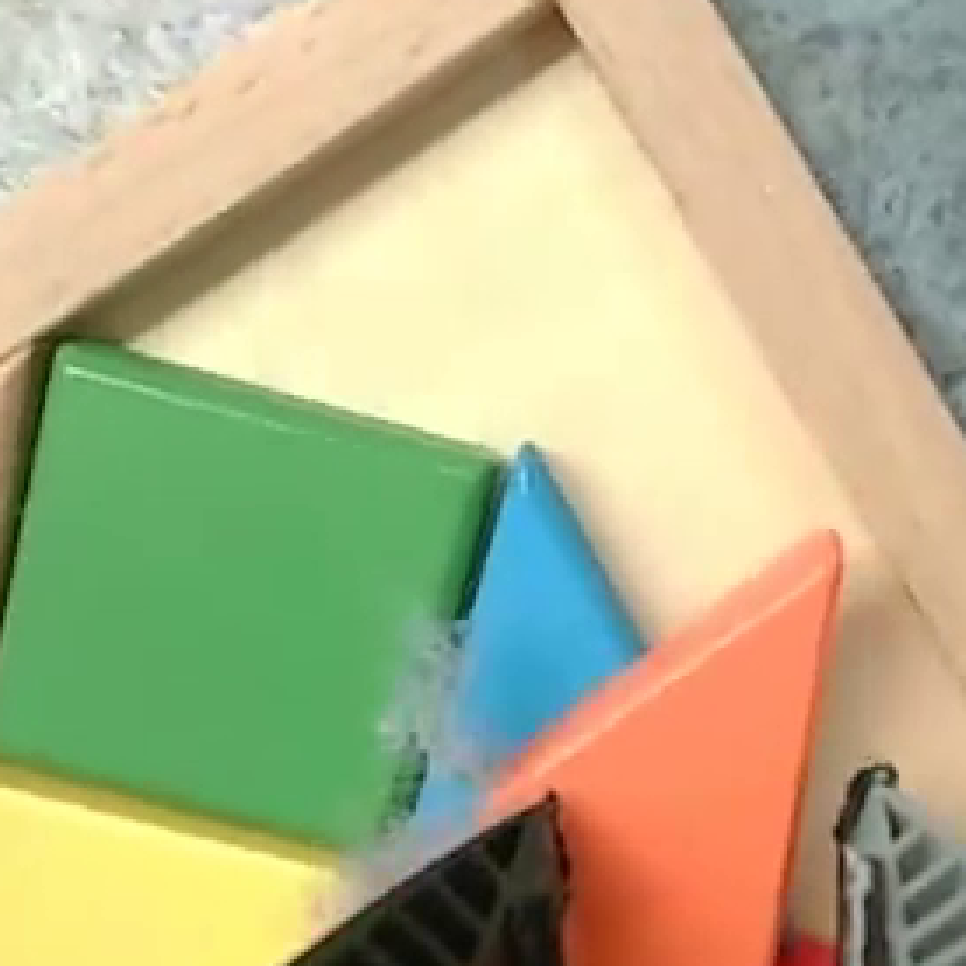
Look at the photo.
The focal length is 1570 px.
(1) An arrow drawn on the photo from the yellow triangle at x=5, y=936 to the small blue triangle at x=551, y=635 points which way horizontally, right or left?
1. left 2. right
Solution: 2. right
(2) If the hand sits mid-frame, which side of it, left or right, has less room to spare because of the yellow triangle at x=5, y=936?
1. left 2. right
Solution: 1. left
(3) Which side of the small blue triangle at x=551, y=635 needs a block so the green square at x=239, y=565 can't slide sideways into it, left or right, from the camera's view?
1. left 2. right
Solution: 1. left
